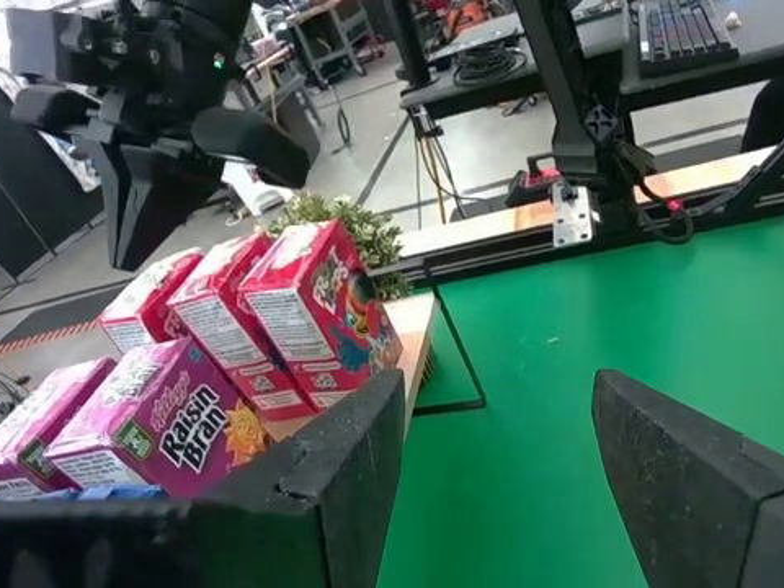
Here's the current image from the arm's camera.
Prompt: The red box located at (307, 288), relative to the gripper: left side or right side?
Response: Left

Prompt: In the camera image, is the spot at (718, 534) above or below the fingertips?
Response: Below

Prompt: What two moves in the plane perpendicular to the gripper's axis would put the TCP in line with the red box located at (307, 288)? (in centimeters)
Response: 9.4cm left and 4.4cm down

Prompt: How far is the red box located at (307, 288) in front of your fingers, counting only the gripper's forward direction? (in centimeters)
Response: 19.3cm

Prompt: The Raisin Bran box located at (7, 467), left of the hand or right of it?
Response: Left

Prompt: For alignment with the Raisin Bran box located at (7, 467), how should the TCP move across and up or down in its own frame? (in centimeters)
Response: 21.4cm left and 9.9cm down

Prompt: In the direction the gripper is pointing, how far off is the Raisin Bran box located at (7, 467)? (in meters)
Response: 0.102m

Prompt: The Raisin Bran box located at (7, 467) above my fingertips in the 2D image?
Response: No

